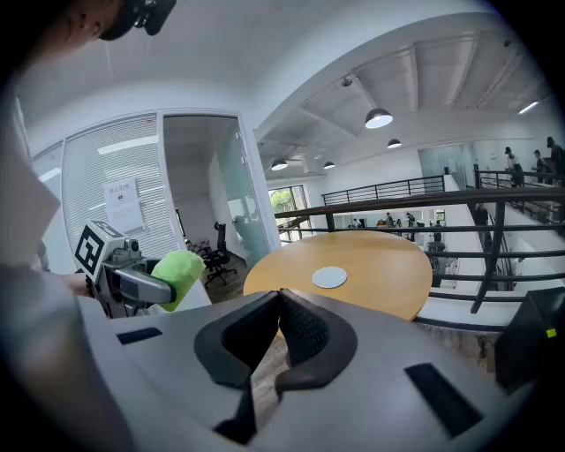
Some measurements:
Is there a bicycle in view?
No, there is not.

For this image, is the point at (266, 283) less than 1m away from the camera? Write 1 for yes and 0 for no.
1

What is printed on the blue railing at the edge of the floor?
The railing is dark, not blue, and no print is visible on it.

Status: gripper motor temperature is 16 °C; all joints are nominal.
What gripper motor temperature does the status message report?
16 °C.

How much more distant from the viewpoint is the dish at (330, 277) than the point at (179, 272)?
0.40m

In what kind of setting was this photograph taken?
An indoor office space.

